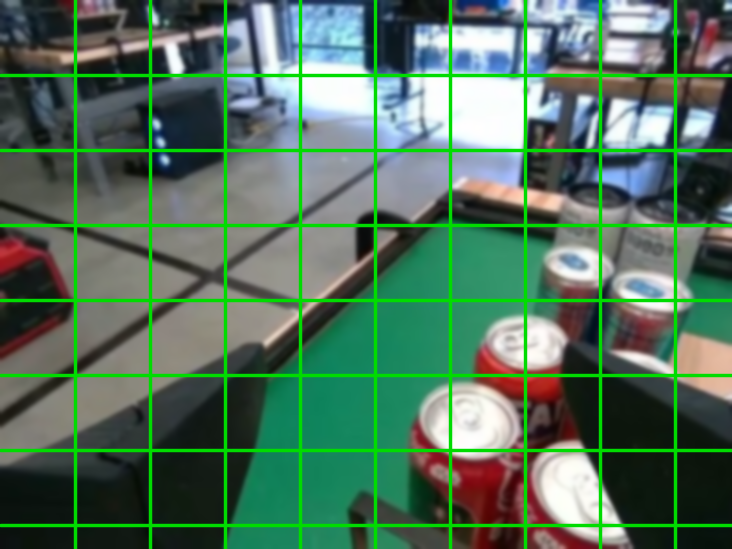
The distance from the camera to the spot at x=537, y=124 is 2.55 m.
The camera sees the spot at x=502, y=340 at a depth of 0.33 m.
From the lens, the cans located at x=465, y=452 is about 0.26 m away.
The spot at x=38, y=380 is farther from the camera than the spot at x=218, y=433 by 1.79 m.
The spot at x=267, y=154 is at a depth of 3.99 m.
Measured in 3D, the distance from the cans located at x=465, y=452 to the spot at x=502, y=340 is 0.10 m.
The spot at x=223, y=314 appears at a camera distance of 2.17 m.
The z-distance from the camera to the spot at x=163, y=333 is 2.08 m.
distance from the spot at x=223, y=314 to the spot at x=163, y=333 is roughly 0.25 m
